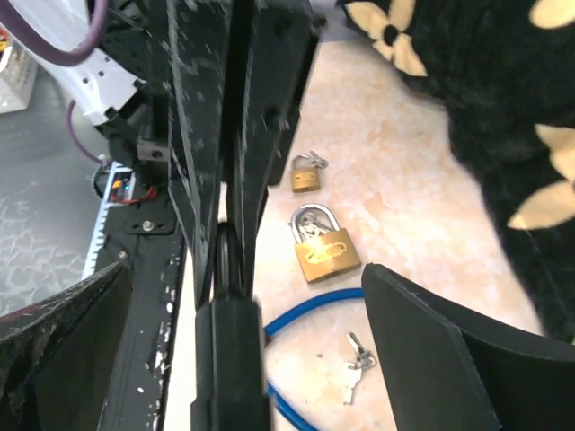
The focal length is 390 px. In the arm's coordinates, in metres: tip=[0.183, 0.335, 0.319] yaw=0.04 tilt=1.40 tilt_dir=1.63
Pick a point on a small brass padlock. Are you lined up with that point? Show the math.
Small brass padlock: pixel (309, 165)
Going straight down, the gripper lands at: (250, 271)
Error right in the picture ~ 0.042 m
Error up in the picture ~ 0.279 m
Picture right, in the arm's axes = (cos(yaw), sin(yaw)) = (cos(0.04), sin(0.04)) = (0.999, 0.040)
Picture up, in the arm's axes = (-sin(yaw), cos(yaw)) = (-0.040, 0.999)
Move = error right * picture right + error up * picture up = 0.042 * (0.999, 0.040) + 0.279 * (-0.040, 0.999) = (0.031, 0.280) m
New position = tip + move = (0.183, 0.335) + (0.031, 0.280) = (0.214, 0.615) m
Length of the move = sqrt(0.031**2 + 0.280**2) = 0.282 m
Lined up (within 0.02 m)? 0.282 >= 0.02, so no
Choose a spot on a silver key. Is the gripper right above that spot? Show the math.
Silver key: pixel (351, 372)
Going straight down, the gripper lands at: (250, 271)
Error right in the picture ~ 0.071 m
Error up in the picture ~ 0.008 m, after correcting for the viewing angle (in raw pixels, the point is below the landing spot)
Picture right, in the arm's axes = (cos(yaw), sin(yaw)) = (cos(0.04), sin(0.04)) = (0.999, 0.040)
Picture up, in the arm's axes = (-sin(yaw), cos(yaw)) = (-0.040, 0.999)
Move = error right * picture right + error up * picture up = 0.071 * (0.999, 0.040) + 0.008 * (-0.040, 0.999) = (0.071, 0.011) m
New position = tip + move = (0.183, 0.335) + (0.071, 0.011) = (0.254, 0.346) m
Length of the move = sqrt(0.071**2 + 0.011**2) = 0.072 m
Lined up (within 0.02 m)? 0.072 >= 0.02, so no
